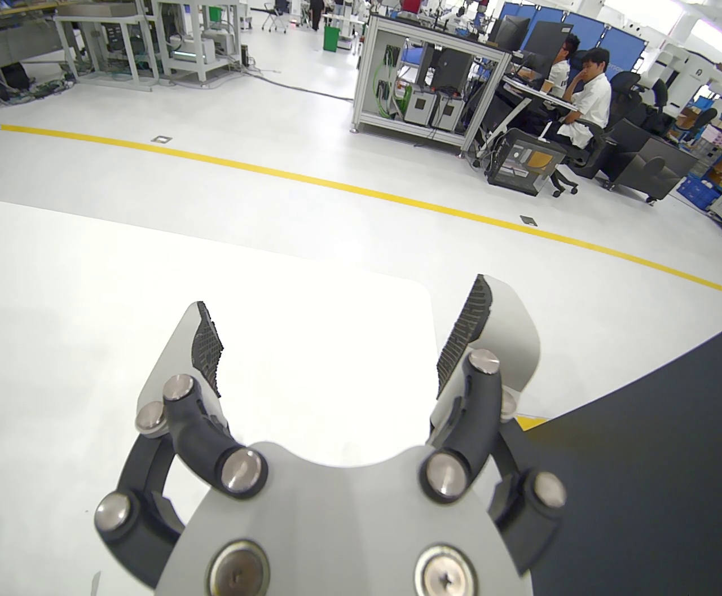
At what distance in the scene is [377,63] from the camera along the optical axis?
7.183 ft

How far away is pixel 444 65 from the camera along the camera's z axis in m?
2.476

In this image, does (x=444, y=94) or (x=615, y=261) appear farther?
(x=444, y=94)

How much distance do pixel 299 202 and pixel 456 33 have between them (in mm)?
2128

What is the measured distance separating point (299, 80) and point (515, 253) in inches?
133.72

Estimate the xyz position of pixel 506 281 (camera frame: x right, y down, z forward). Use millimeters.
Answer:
(880, -29, 1516)

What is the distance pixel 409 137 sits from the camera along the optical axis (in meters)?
2.708

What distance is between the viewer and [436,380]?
0.343 metres

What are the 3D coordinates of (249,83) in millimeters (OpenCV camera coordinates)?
(-1177, -2314, 2972)

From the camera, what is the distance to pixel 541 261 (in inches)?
67.08

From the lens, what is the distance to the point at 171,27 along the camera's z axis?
2512 millimetres

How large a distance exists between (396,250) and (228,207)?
0.983 metres

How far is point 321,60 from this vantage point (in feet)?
14.044

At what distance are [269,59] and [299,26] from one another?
3.030m

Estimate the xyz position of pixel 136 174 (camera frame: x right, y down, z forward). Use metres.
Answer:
(-1.339, -0.696, 1.611)

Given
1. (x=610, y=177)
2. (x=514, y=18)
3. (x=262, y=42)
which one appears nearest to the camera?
(x=514, y=18)

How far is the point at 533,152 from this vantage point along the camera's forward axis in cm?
217.3

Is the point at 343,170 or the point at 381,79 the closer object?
the point at 343,170

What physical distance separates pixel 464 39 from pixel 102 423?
9.850ft

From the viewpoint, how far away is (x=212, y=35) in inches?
105.79

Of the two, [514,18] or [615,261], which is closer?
[615,261]

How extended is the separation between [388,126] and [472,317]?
276.9cm

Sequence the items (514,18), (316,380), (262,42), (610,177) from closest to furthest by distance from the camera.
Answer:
(316,380) < (514,18) < (610,177) < (262,42)
